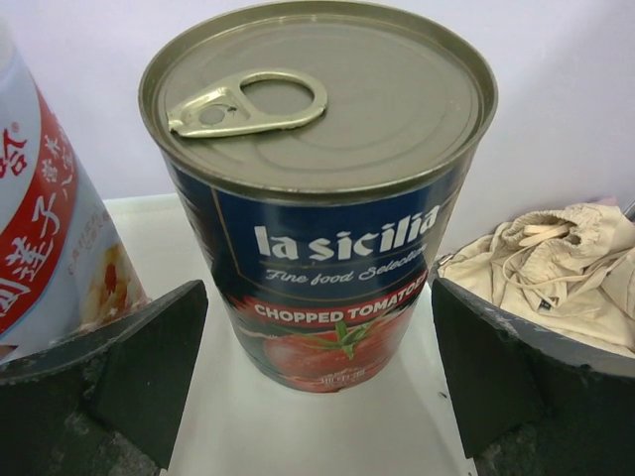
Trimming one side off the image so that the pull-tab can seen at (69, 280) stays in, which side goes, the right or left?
right

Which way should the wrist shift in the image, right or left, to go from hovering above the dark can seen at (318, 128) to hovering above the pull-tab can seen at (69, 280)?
left

